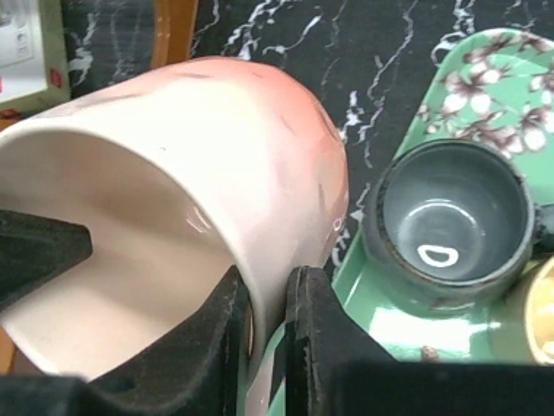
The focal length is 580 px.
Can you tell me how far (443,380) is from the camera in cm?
3.3

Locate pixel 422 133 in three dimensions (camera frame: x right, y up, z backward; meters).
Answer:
(0.099, 0.051, -0.389)

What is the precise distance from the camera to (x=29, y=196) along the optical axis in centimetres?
16.6

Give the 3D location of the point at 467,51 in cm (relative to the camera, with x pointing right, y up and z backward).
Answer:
(13.3, 10.9, -39.3)

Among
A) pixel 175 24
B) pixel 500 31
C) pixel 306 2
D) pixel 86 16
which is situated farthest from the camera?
pixel 86 16

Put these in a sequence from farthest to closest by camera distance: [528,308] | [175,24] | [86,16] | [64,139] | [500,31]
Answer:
[86,16], [175,24], [500,31], [528,308], [64,139]

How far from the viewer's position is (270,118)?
0.524ft

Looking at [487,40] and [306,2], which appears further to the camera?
[306,2]

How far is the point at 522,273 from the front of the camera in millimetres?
305

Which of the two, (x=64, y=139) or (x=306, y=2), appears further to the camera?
(x=306, y=2)

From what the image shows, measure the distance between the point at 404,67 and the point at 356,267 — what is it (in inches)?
5.95

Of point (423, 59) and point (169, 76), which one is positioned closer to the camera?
point (169, 76)

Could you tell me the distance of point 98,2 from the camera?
0.469 meters

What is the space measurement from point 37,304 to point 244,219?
79 mm

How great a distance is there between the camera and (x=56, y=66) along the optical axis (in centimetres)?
42.8

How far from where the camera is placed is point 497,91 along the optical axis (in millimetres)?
393

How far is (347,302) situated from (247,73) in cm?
22.9

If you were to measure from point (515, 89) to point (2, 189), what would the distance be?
344mm

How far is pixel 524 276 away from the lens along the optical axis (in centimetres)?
30.0

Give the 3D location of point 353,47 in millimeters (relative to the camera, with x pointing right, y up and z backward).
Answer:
(57, 119, -423)

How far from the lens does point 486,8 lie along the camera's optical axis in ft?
1.355

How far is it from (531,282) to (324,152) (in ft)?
0.510

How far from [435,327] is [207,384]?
0.314 meters
